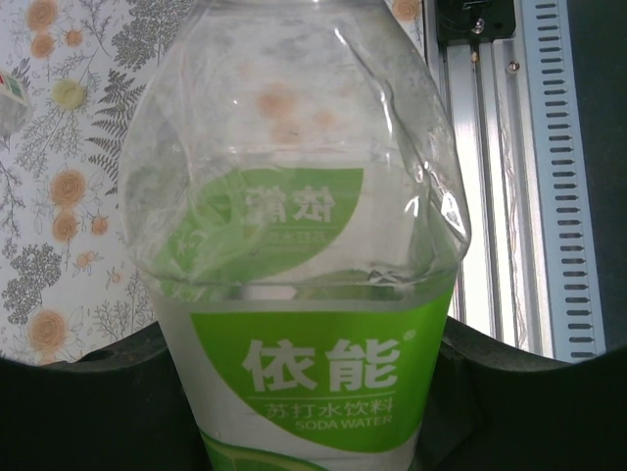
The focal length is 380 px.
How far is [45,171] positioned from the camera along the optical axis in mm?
409

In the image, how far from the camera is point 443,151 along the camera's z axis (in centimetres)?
35.4

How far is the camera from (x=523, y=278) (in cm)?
33.1

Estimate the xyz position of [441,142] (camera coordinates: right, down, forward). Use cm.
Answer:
(12.2, -8.7, 35.5)

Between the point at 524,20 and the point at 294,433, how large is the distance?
1.429ft

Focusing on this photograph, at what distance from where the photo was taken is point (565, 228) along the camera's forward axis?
0.333 metres

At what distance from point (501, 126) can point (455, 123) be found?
1.63 inches

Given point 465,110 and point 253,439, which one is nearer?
point 253,439

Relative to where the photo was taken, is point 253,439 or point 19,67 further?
point 19,67

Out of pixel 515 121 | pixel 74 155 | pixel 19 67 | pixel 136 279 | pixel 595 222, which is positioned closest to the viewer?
pixel 595 222

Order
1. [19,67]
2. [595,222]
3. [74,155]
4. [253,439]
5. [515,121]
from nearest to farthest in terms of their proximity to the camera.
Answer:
[253,439] → [595,222] → [515,121] → [74,155] → [19,67]

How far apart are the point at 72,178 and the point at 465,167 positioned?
399 mm

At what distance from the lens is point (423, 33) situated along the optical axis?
0.379 metres

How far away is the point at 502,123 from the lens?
35.3 centimetres

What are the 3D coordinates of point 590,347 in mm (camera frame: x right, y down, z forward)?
(234, 93, 316)

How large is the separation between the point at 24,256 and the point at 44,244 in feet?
0.081

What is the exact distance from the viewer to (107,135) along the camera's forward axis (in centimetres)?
40.5

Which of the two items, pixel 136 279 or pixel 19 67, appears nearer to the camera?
pixel 136 279

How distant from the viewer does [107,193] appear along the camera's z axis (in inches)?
15.54

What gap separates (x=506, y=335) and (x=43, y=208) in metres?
0.471

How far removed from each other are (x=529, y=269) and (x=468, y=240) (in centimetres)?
5.7

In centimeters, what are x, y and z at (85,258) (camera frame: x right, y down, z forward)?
(-22.8, 2.3, 38.7)

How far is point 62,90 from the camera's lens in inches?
16.57
